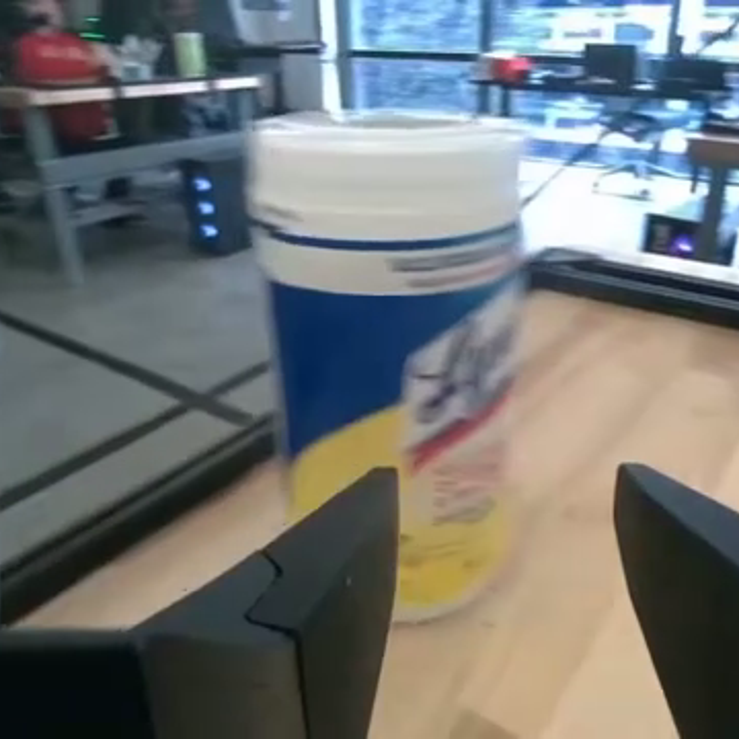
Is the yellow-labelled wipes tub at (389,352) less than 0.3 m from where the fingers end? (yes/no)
yes
